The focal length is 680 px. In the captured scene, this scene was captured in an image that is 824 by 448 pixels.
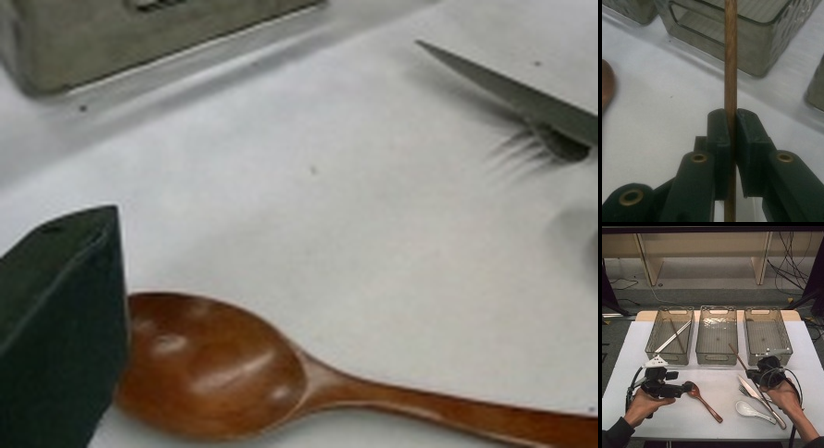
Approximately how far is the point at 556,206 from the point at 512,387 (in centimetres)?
9.0

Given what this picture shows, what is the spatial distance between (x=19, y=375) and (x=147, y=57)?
20.4 centimetres

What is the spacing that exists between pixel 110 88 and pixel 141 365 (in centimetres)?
11.4

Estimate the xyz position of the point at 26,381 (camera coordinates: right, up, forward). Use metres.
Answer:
(-0.028, -0.016, 0.070)

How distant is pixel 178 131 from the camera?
25.0 centimetres

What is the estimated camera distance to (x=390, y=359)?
0.23 m

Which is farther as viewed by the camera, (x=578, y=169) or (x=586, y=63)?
(x=586, y=63)

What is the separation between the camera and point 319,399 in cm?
20.2

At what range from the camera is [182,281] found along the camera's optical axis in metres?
0.22

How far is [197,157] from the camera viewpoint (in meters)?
0.25

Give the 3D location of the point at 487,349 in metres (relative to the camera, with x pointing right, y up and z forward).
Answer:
(0.067, -0.045, 0.239)

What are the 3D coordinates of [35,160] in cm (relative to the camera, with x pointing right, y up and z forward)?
(-8.8, 2.1, 22.8)

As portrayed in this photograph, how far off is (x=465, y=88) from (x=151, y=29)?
14.6cm

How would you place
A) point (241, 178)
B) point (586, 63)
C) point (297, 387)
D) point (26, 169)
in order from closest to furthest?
1. point (297, 387)
2. point (26, 169)
3. point (241, 178)
4. point (586, 63)

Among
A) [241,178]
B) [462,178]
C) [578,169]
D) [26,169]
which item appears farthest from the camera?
[578,169]

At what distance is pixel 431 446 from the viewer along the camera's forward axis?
0.705 ft

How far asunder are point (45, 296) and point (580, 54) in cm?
34.2

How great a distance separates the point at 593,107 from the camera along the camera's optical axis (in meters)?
0.33

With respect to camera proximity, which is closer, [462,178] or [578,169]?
[462,178]

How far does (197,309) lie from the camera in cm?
19.8

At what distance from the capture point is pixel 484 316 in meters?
0.25

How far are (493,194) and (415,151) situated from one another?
37mm
